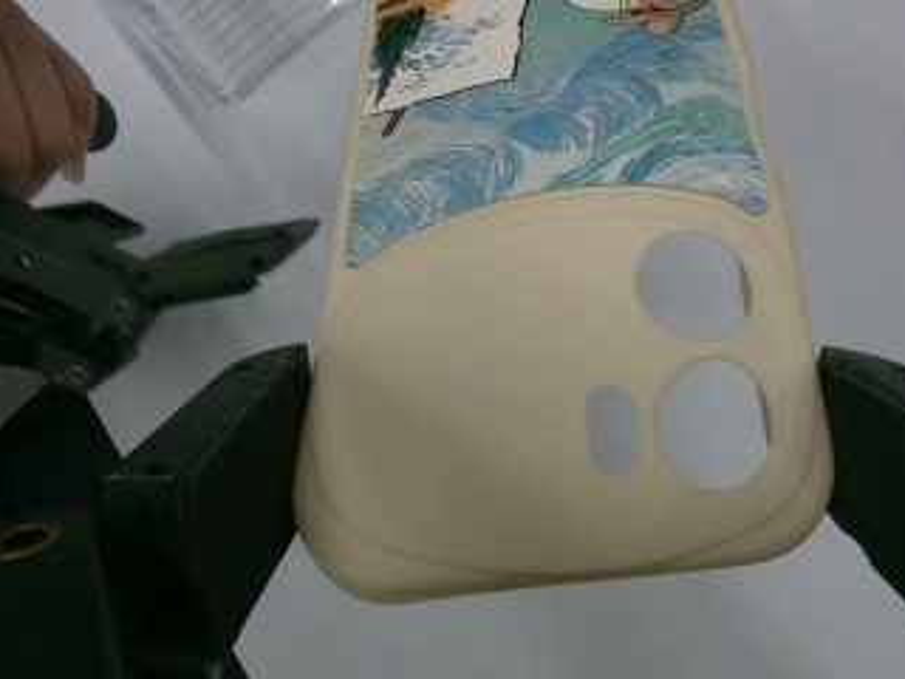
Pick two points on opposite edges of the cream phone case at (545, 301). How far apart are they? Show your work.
True span ≈ 6.7 cm
Opposite edges: (326, 301), (801, 301)
Apparent span = 801 - 326 = 475 px
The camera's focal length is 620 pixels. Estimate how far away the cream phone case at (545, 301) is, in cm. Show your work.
Depth = focal length × true span / apparent span = 620 × 6.7 / 475 = 8.7 cm
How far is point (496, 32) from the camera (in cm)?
11.4
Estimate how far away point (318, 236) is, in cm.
27.6
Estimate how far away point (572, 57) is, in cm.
10.2
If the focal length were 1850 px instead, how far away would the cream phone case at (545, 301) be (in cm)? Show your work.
Depth = focal length × true span / apparent span = 1850 × 6.7 / 475 = 26.1 cm
